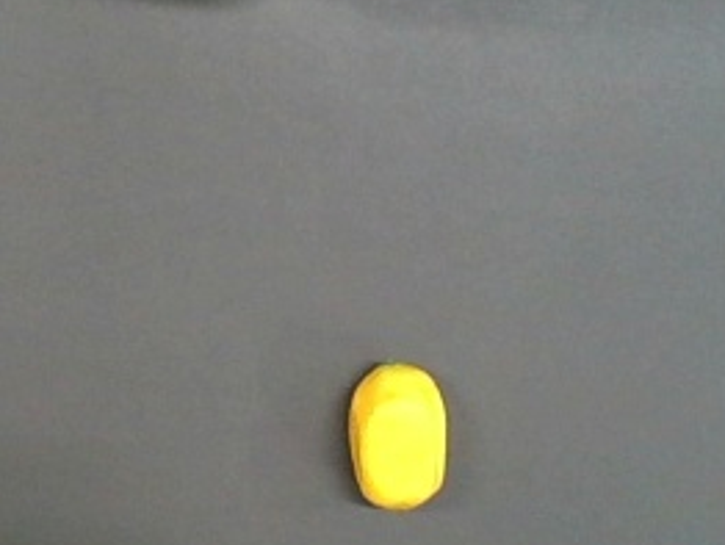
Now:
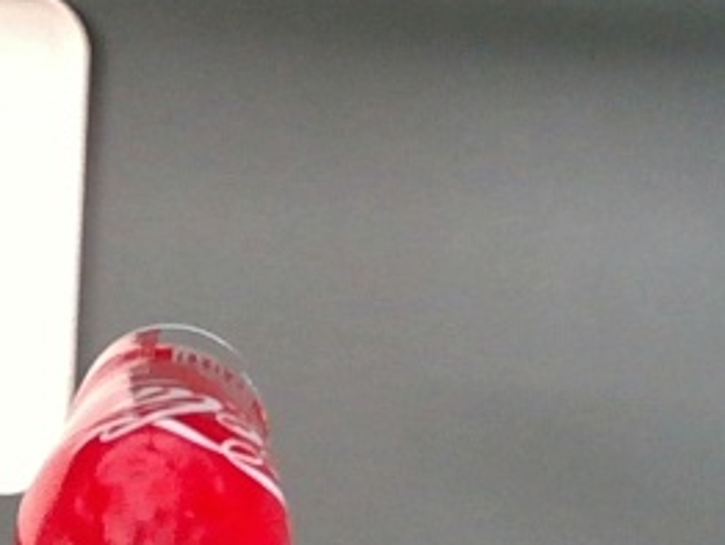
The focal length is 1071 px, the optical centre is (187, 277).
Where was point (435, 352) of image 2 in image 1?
[10, 96]
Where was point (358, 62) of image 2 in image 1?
out of view
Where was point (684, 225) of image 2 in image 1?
out of view
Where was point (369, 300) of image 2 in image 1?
out of view
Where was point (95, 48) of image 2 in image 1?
out of view
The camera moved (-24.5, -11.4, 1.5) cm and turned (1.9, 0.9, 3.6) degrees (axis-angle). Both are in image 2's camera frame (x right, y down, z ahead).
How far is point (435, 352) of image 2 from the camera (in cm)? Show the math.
Same point in image 1: (10, 96)
Lens distortion: small
Corrected for the turn = (10, 96) rotated by (-1.9, -0.9, -3.6) degrees = (-16, 144)
Disparity in x = -16 − 435 = -451 px
Pixels from centre = -16 − 187 = -203 px
Depth = (focal length × move right − pixels from centre × move ahead) / disparity = (1071 × (-24.5) − (-203) × 1.5) / (-451) = (-26239.5 − (-304.5)) / (-451) = -25935 / (-451) = 57.5 cm
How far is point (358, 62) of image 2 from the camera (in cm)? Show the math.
Same point in image 1: out of view, so can't triangulate
Depth by eye ≈ 55.8 cm
